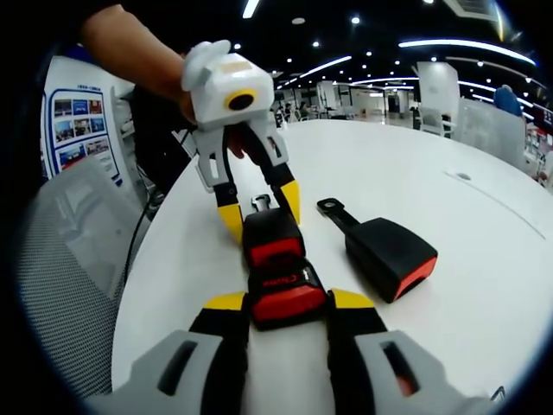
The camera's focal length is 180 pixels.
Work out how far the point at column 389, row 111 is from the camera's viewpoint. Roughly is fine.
4598 millimeters
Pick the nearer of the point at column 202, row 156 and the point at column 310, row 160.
The point at column 202, row 156
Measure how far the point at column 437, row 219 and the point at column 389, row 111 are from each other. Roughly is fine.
6447 millimeters
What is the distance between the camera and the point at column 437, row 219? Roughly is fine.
166 millimeters
